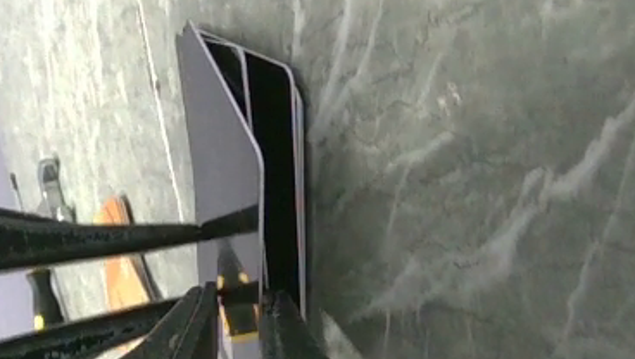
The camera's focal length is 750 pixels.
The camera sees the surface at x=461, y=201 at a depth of one hundred seven millimetres.
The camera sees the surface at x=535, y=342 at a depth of ninety-nine millimetres.
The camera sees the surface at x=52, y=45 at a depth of three hundred forty-two millimetres.
